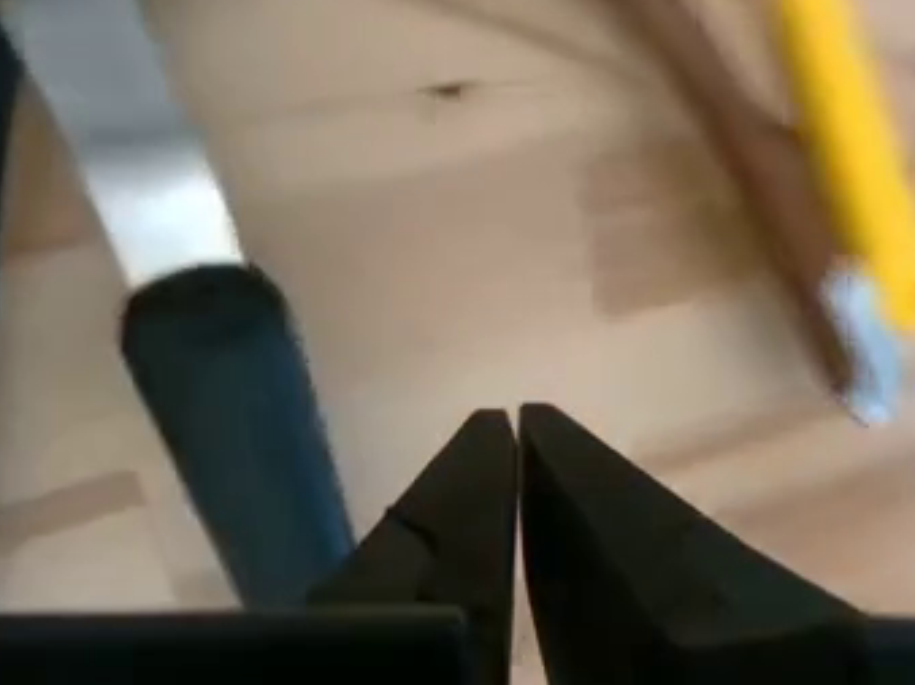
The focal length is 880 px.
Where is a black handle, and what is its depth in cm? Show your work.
Location: (234, 423)
Edge pixels: (175, 464), (318, 407)
Apparent size = sqrt((318 - 175)**2 + (464 - 407)**2) = 154 px
Real size ~ 2.7 cm
Depth = focal length * real size / apparent size = 880 * 2.7 / 154 = 15.4 cm
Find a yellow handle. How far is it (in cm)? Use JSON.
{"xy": [829, 98], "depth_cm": 17.0}
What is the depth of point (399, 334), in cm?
17.5
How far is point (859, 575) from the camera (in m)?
0.239
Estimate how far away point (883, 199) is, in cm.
17.6
